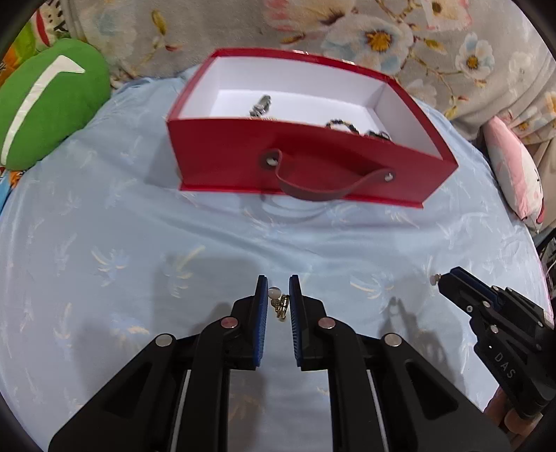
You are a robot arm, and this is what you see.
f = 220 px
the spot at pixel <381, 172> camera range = 0.205m
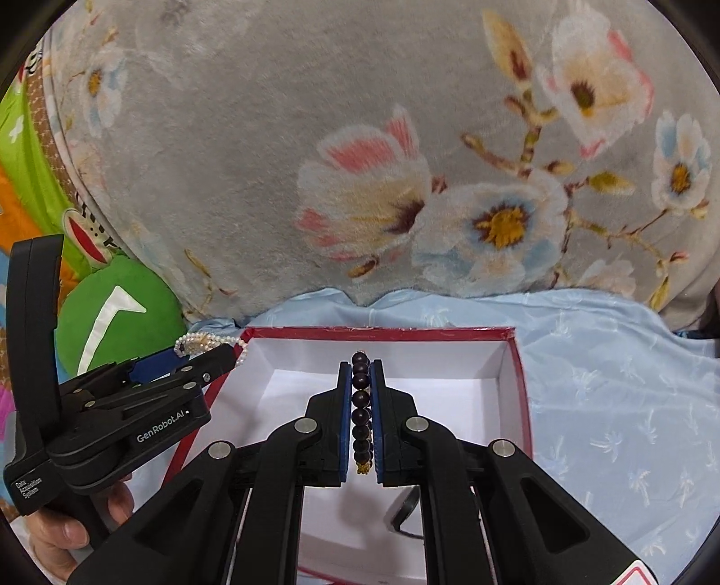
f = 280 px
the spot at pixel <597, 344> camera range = 0.276m
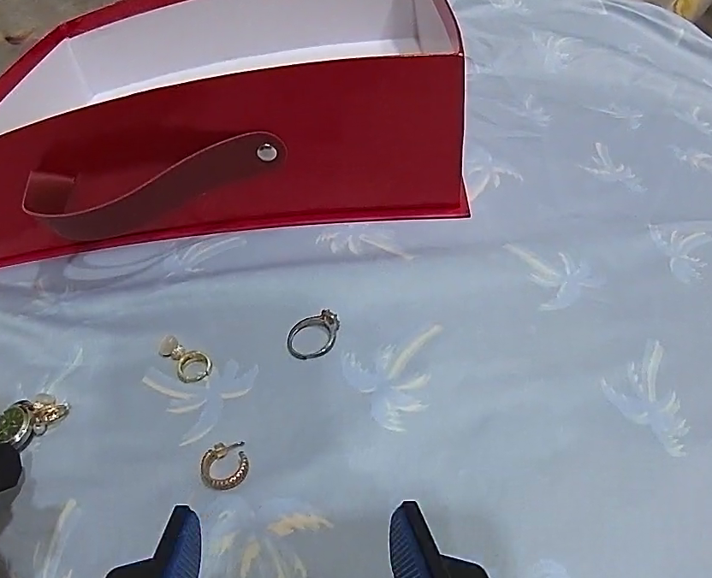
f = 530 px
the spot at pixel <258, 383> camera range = 0.211m
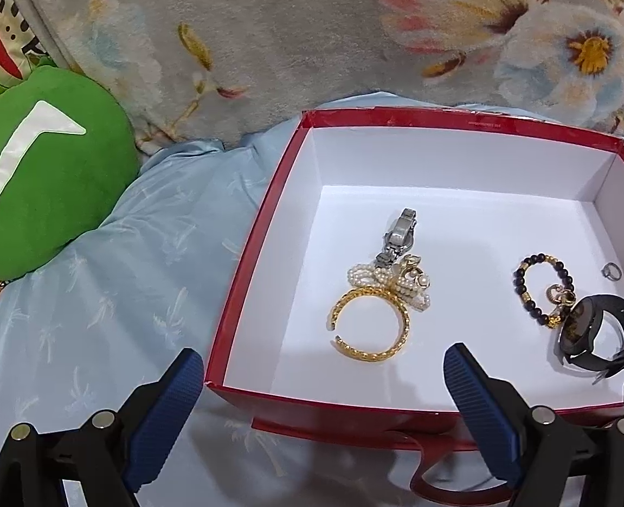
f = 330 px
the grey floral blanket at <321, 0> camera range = 0.273m
